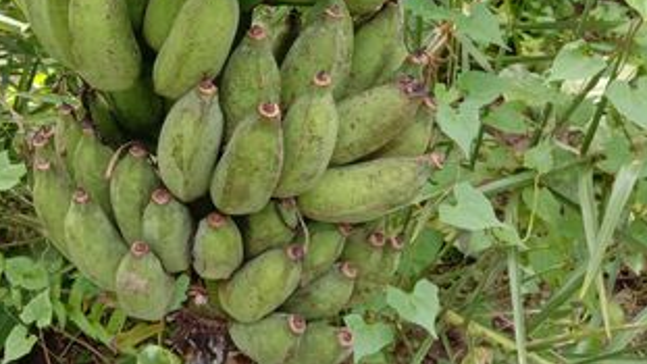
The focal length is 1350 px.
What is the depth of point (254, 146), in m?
0.83
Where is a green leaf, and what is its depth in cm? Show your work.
Location: (469, 211)
Edge pixels: (442, 204), (504, 225)
Size in the image = √((504 - 442)² + (225 - 204)²) = 65 px
Physical size ≈ 5.0 cm
Depth = focal length × physical size / size in the image = 1350 × 5.0 / 65 = 103.8 cm
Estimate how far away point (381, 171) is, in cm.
87.4
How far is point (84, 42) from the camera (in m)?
0.82
